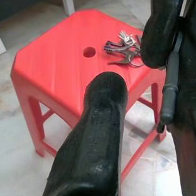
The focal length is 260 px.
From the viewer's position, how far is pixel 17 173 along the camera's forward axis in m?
0.90

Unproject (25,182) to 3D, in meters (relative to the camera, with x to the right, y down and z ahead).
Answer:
(-0.231, 0.273, 0.876)

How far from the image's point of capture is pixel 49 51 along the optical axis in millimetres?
574

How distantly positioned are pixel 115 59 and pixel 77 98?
0.387 feet

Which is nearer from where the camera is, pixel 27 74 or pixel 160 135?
pixel 27 74

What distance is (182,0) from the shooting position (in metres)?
0.12

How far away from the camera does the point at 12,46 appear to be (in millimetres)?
1258

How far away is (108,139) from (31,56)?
0.54 meters

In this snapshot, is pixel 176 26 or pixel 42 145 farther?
pixel 42 145

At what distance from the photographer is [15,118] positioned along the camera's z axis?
1.02m

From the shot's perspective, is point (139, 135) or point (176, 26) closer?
point (176, 26)

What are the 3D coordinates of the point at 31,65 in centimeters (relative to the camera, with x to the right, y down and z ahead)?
(-14.2, -7.1, 56.5)

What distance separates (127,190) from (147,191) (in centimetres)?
6.1

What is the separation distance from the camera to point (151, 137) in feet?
2.83

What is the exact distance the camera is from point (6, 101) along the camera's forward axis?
1071 millimetres

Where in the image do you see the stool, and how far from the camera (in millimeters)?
(63,65), 550 millimeters

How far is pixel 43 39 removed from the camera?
1.964 ft

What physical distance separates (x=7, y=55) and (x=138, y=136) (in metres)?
0.73

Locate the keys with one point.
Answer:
(124, 49)
